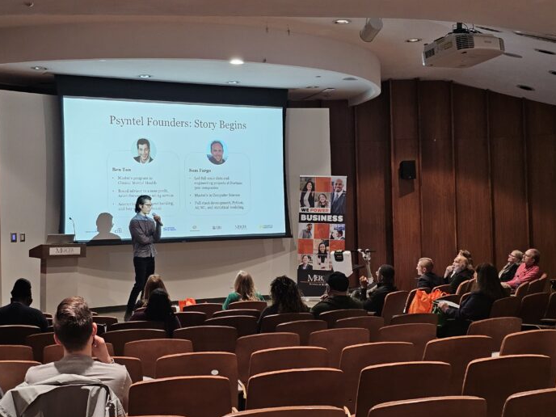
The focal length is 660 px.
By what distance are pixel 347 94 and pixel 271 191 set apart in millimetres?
2318

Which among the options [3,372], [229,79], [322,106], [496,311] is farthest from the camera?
[322,106]

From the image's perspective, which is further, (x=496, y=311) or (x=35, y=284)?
(x=35, y=284)

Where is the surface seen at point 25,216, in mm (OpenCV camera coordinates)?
(-3585, 109, 9386)

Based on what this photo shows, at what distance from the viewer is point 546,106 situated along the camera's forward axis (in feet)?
40.3

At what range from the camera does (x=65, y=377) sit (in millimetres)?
2436

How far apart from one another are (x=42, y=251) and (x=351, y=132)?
21.2 feet

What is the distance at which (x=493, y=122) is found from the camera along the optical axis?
12.5 meters

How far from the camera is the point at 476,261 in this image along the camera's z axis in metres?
12.5

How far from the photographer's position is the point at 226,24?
350 inches

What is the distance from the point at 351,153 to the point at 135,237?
4.86 m

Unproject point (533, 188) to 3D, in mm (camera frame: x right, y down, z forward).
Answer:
(4793, -371, 12405)

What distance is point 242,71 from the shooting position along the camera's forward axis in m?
9.64

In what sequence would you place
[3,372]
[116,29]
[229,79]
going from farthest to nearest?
1. [229,79]
2. [116,29]
3. [3,372]

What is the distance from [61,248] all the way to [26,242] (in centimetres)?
172

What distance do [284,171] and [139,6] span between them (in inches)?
233

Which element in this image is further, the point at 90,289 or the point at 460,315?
the point at 90,289

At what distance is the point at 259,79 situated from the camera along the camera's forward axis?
10236 millimetres

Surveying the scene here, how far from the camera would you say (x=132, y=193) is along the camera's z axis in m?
9.92

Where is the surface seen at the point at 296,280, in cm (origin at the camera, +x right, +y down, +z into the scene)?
(32, 122, 1114)

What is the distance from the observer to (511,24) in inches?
235

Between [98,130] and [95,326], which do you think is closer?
[95,326]

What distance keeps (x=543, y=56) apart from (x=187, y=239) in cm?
590
